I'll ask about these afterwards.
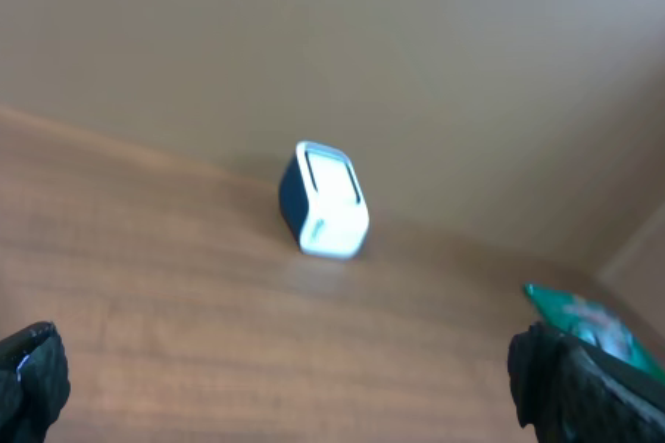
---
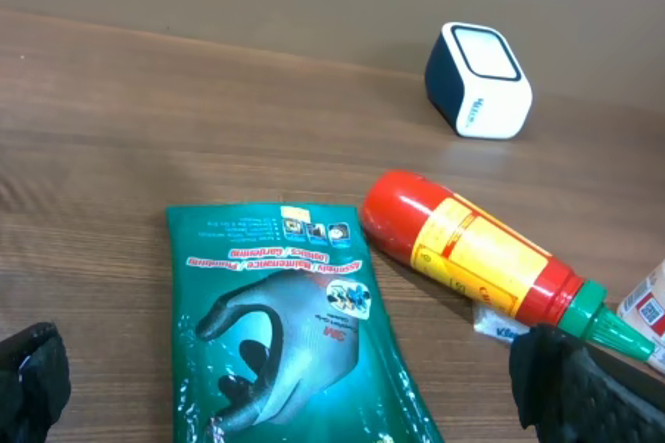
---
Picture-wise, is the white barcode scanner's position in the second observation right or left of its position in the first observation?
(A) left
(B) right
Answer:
(B)
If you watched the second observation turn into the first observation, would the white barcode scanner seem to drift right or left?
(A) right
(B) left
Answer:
(B)
